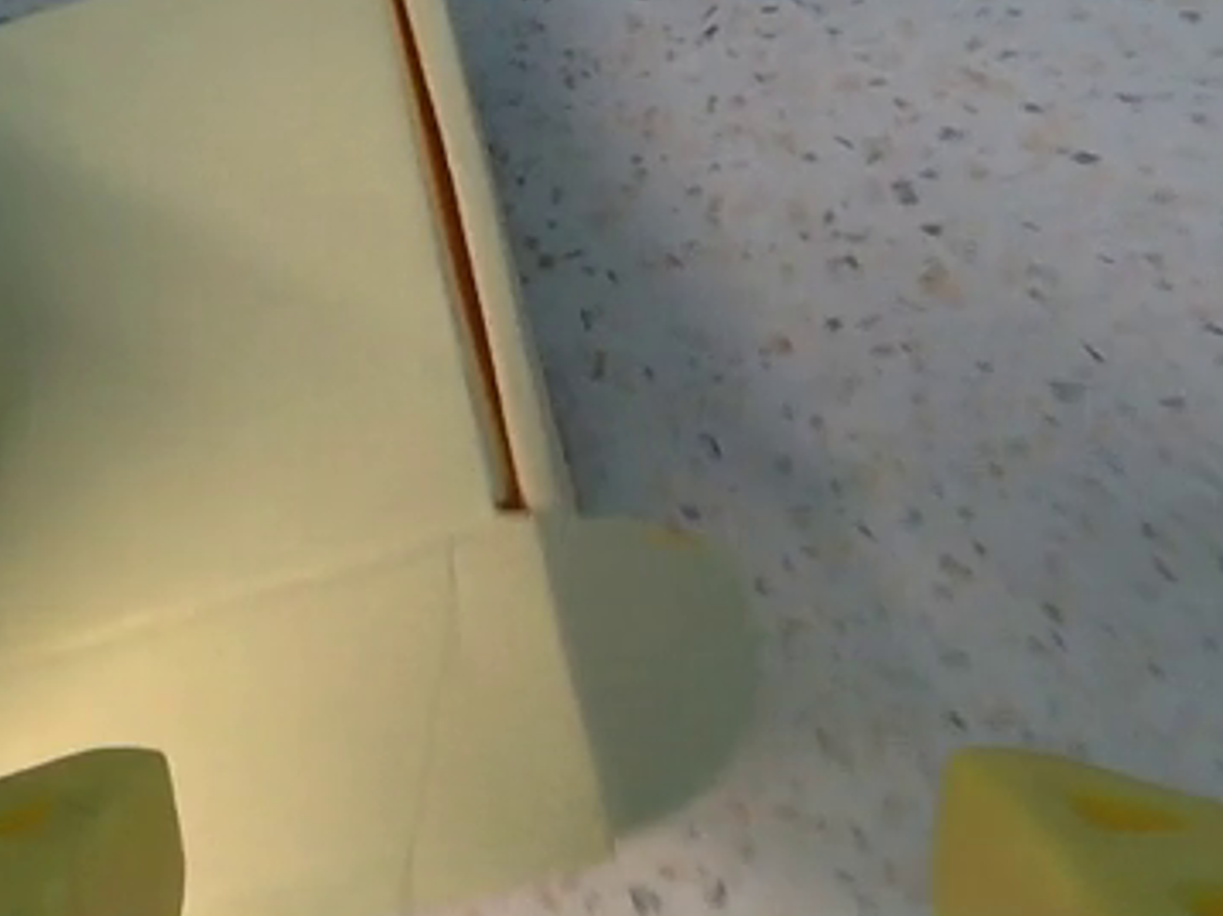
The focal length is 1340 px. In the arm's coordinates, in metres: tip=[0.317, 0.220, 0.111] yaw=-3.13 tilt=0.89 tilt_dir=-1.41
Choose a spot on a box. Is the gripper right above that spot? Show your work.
Box: pixel (189, 340)
Where the gripper would land: (648, 848)
Error right in the picture ≈ -0.058 m
Error up in the picture ≈ 0.064 m
Picture right, in the arm's axes = (cos(yaw), sin(yaw)) = (cos(-3.13), sin(-3.13)) = (-1.000, -0.012)
Picture up, in the arm's axes = (-sin(yaw), cos(yaw)) = (0.012, -1.000)
Move = error right * picture right + error up * picture up = -0.058 * (-1.000, -0.012) + 0.064 * (0.012, -1.000) = (0.059, -0.063) m
Target = tip + move = (0.317, 0.220) + (0.059, -0.063) = (0.376, 0.157) m
Length of the move = sqrt(0.059^2 + (-0.063)^2) = 0.086 m
Lined up (within 0.02 m)? 0.086 >= 0.02, so no
